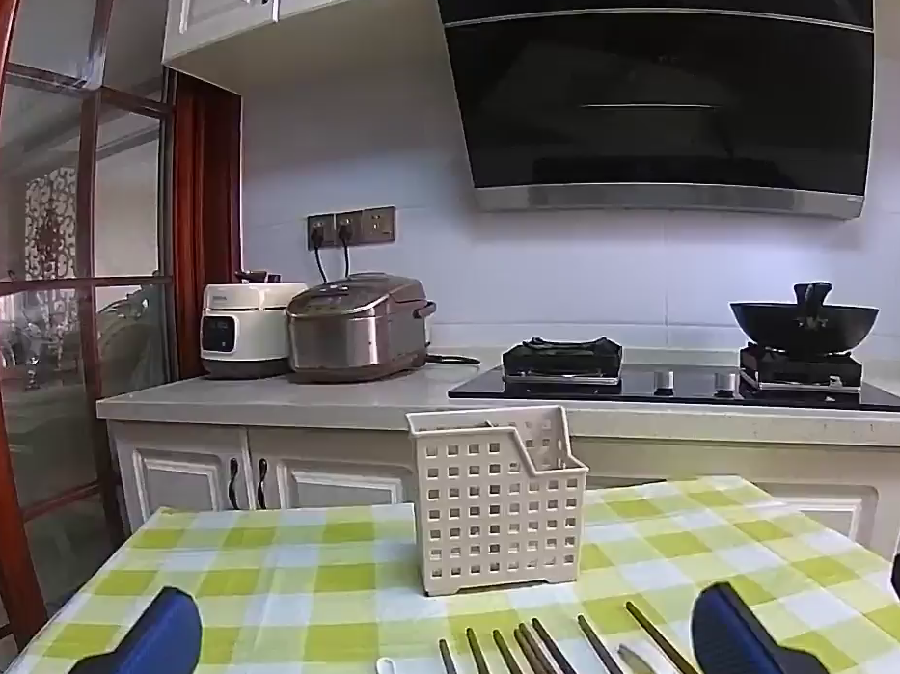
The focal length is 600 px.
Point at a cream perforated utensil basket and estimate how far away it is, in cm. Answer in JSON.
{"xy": [500, 475], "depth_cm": 48.4}
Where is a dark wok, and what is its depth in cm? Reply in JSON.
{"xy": [811, 328], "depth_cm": 86.3}
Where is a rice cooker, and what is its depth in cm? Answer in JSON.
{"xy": [243, 332], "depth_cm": 127.3}
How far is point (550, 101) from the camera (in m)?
1.089
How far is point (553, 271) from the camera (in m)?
1.372
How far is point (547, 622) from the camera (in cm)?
45.2
